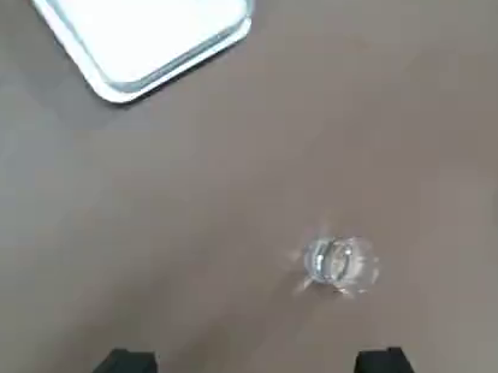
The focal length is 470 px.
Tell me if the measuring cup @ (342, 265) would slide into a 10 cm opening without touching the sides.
Yes
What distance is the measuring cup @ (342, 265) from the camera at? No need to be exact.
Roughly 45 cm.
